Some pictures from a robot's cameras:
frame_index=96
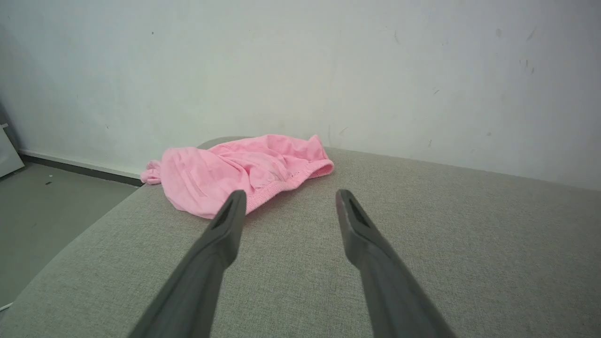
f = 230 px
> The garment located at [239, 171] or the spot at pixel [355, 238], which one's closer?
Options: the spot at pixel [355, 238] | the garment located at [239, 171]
the spot at pixel [355, 238]
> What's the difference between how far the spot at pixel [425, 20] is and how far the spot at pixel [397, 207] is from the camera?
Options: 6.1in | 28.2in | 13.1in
6.1in
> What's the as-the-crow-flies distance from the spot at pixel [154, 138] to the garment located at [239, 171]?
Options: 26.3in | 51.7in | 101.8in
26.3in
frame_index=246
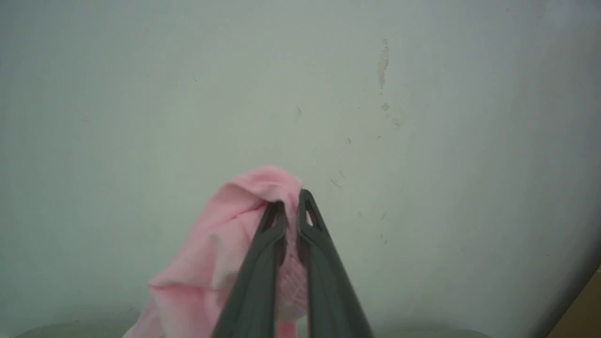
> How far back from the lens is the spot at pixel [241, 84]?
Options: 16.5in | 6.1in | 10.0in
16.5in
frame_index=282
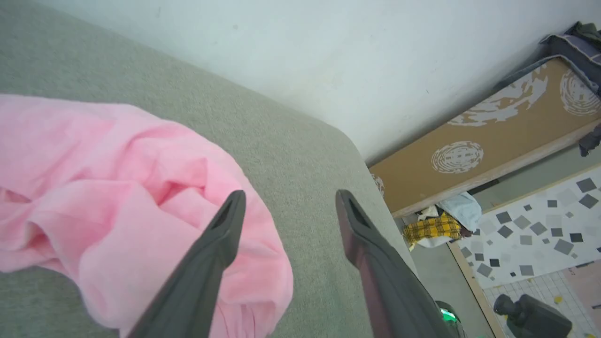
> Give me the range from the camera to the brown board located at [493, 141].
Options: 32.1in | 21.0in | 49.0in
32.1in
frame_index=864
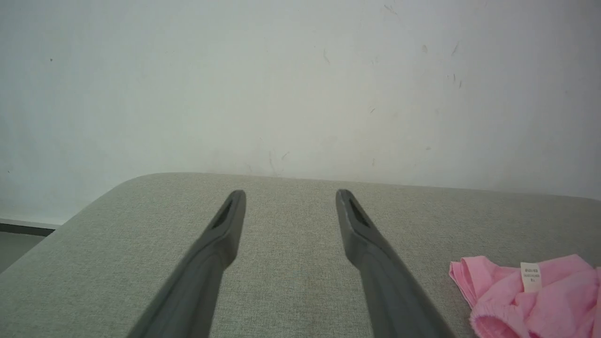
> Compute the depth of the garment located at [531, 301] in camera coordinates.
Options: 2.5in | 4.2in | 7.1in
7.1in
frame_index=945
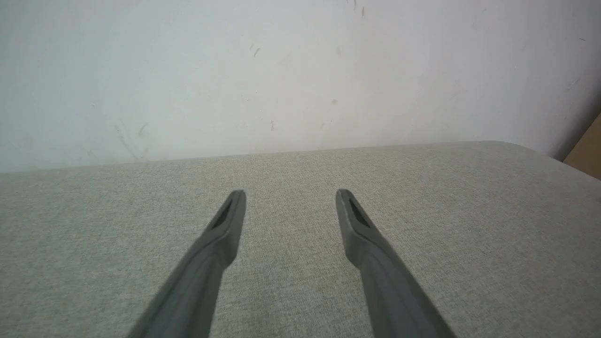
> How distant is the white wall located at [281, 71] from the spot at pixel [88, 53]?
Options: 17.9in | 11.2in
11.2in
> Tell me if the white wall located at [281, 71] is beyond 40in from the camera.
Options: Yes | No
No
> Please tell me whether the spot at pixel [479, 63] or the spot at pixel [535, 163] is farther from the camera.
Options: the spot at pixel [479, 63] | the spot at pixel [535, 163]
the spot at pixel [479, 63]
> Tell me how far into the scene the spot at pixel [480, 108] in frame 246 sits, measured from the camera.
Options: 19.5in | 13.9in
19.5in
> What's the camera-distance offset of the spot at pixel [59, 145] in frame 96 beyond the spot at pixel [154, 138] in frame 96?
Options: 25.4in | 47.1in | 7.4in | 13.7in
7.4in
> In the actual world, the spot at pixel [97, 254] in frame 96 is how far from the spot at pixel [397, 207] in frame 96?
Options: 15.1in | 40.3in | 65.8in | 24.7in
15.1in
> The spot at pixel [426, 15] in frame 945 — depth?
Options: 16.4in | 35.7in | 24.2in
16.4in
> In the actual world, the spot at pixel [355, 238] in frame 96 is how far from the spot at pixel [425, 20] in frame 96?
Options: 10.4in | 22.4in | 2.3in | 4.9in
22.4in
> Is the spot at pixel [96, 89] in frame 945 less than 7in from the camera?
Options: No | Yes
No
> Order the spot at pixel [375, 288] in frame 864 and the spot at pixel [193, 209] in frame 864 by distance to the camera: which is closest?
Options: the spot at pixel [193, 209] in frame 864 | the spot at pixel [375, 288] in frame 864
the spot at pixel [375, 288] in frame 864
